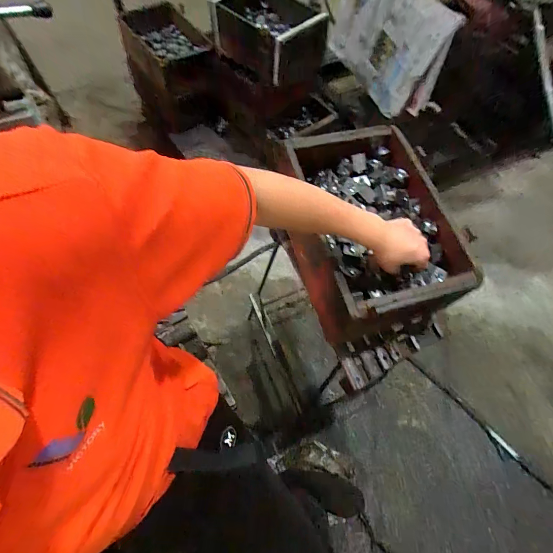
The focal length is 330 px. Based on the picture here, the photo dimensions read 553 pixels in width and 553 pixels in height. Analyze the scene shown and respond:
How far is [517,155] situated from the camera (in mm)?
1568

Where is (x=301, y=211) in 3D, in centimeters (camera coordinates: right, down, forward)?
(3.1, -8.0, 41.0)

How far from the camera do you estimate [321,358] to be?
4.155ft

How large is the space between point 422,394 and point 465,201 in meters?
1.06

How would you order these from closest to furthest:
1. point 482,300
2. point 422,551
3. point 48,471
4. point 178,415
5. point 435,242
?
1. point 48,471
2. point 178,415
3. point 435,242
4. point 422,551
5. point 482,300

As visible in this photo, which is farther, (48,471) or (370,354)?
(370,354)

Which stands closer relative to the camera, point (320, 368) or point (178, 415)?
point (178, 415)

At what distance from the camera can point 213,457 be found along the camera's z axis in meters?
0.47

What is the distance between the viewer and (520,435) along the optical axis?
124.8 cm

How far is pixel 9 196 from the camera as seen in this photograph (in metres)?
0.14

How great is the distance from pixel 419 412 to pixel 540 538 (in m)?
0.48

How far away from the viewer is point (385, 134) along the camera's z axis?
0.64 meters

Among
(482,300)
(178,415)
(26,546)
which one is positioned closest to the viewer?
(26,546)

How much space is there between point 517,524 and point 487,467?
16.4 cm

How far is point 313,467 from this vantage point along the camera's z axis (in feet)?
3.10

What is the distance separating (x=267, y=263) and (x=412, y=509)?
106.1 cm

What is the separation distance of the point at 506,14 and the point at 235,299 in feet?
4.28

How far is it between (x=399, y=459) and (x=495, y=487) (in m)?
0.31

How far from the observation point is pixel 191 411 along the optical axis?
49.6 cm

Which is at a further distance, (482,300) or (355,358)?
(482,300)

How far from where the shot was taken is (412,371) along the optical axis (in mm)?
1304

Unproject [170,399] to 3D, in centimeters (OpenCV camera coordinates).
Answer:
(-13.8, 16.0, 42.9)

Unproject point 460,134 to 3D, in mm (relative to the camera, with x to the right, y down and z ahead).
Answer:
(874, -675, 1574)
